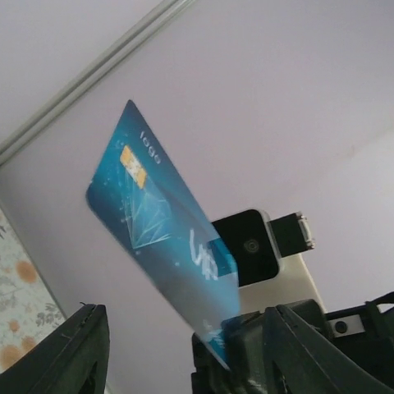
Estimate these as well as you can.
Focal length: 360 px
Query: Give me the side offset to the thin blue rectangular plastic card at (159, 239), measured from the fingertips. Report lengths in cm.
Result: 0.8 cm left
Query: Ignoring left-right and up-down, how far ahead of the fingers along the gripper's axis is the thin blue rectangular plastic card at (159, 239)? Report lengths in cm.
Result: 1.0 cm
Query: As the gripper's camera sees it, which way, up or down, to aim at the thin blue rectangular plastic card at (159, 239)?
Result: up
